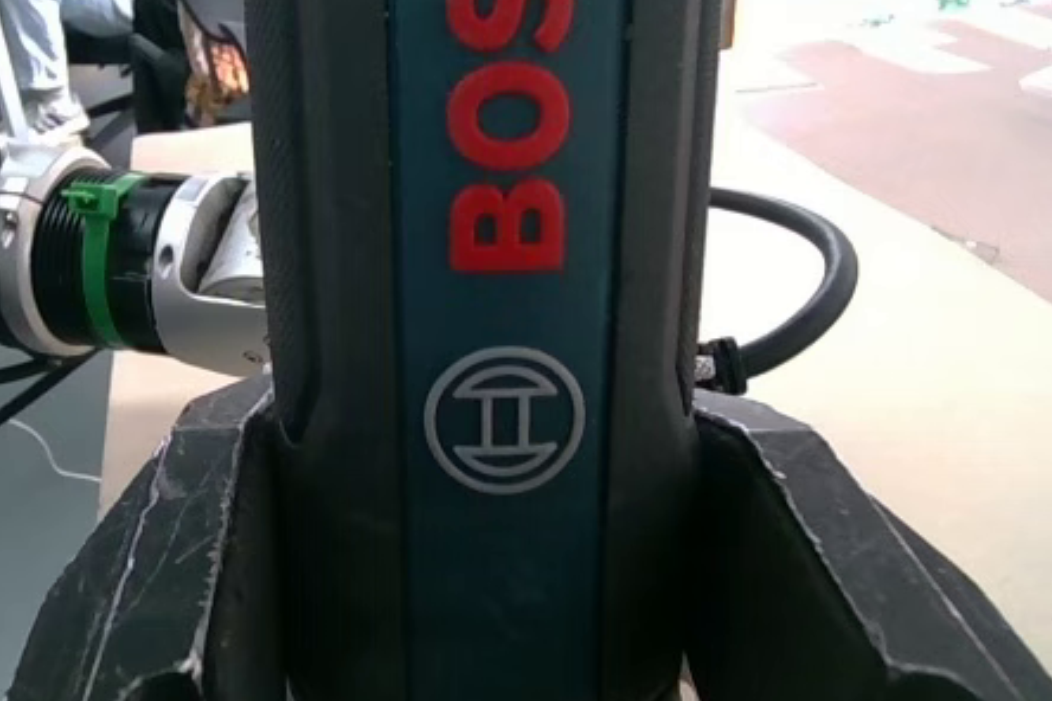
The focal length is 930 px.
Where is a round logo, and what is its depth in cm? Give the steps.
Location: (505, 415)
Opposite edges: (425, 421), (584, 421)
Size in the image = 584 - 425 = 159 px
Real size ≈ 1.1 cm
Depth = focal length * real size / size in the image = 930 * 1.1 / 159 = 6.4 cm
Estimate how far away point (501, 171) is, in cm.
6.1
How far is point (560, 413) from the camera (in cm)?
6.6
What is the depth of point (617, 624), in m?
0.073
